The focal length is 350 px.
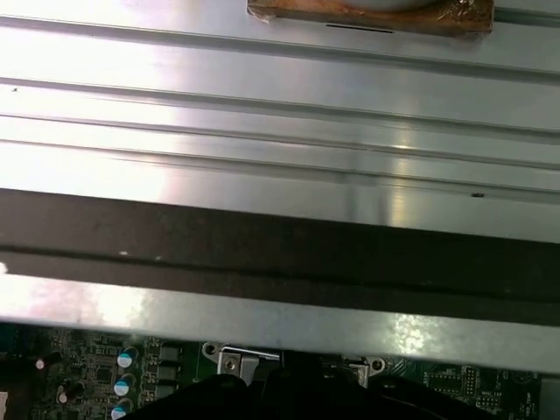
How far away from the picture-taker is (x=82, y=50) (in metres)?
0.224

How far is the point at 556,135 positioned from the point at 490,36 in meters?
0.079

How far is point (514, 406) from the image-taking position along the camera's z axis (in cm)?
19.6

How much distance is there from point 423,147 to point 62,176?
0.238m

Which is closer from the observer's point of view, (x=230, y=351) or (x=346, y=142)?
(x=230, y=351)

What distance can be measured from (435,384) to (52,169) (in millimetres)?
270

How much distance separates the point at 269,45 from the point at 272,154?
70mm

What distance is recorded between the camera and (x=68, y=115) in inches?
8.87

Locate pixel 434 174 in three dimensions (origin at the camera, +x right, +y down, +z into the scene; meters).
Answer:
(0.103, -0.026, 0.228)

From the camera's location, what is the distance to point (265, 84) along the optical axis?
22.4cm

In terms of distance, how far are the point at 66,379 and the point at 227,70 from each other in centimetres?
20.6

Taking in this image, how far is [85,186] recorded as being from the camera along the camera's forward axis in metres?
0.226

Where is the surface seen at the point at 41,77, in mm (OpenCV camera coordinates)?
(-154, -89, 224)

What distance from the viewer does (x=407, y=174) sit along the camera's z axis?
0.747 ft

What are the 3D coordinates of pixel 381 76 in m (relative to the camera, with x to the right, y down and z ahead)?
(0.068, -0.090, 0.226)

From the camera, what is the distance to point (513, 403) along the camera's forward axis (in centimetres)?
19.6

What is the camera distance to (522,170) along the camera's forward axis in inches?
9.02

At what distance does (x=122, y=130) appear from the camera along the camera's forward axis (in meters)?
0.226

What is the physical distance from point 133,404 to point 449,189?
0.232 m

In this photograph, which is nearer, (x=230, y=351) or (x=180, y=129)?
(x=230, y=351)

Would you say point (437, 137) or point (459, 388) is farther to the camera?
point (437, 137)
